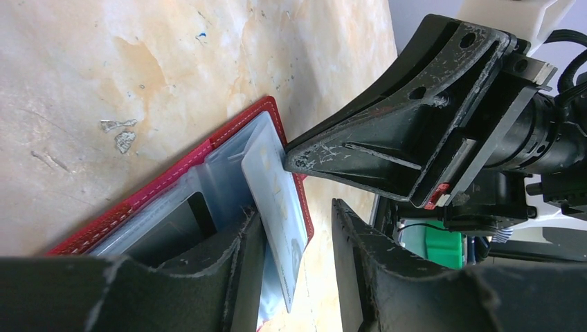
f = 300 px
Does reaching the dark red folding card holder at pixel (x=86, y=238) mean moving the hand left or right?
left
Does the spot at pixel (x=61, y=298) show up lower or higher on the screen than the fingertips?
lower
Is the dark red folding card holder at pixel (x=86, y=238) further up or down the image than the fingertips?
down
